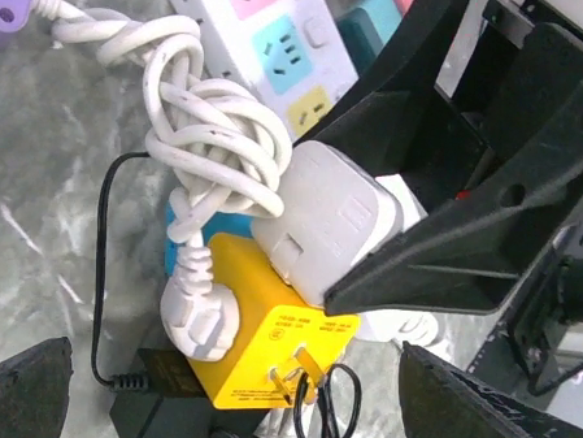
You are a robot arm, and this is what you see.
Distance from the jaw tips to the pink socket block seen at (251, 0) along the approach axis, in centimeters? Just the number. 21.9
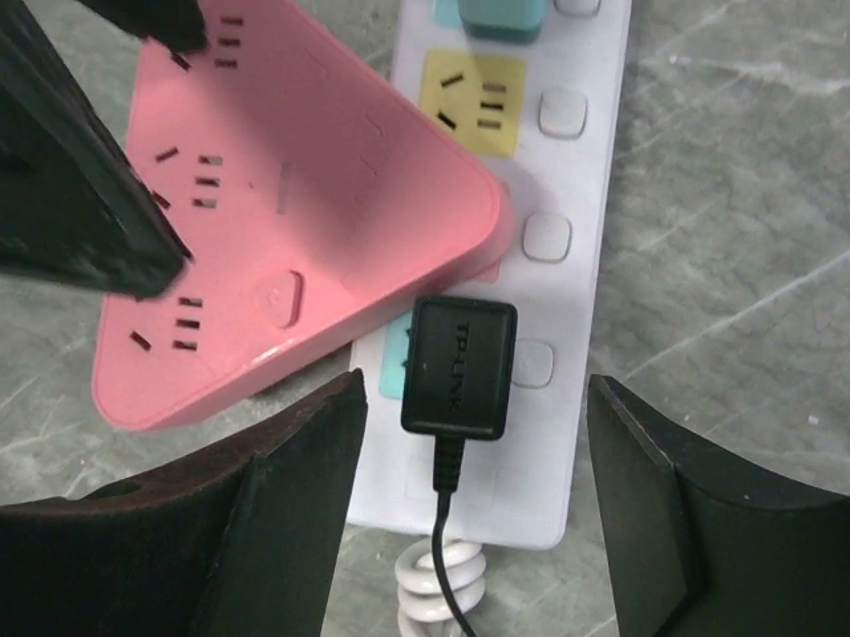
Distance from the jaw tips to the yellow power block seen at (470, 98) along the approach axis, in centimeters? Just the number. 9.8
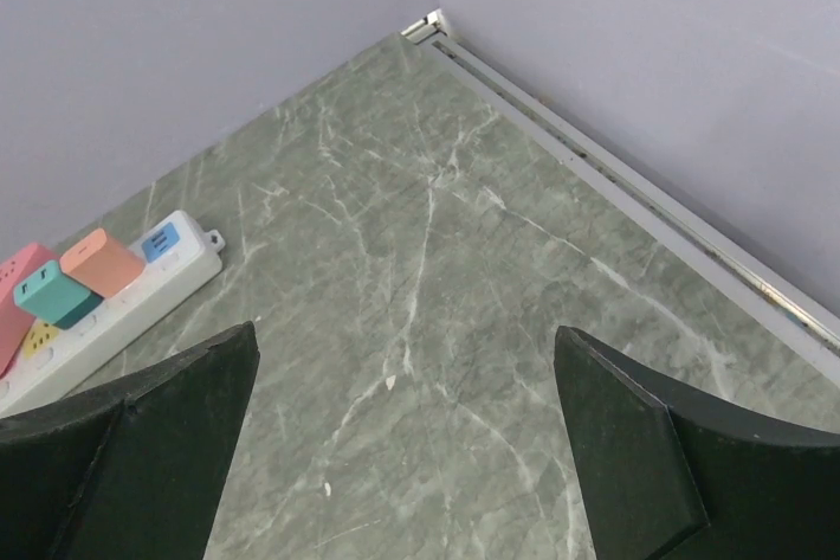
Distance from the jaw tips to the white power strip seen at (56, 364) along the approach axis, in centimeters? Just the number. 12.6
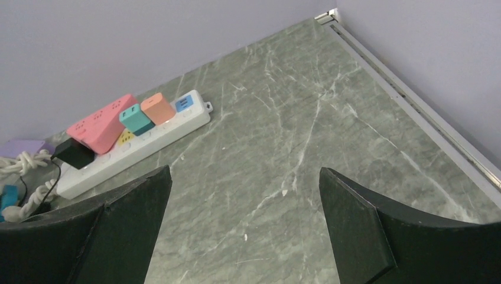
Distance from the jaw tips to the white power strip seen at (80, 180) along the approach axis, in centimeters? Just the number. 15.4
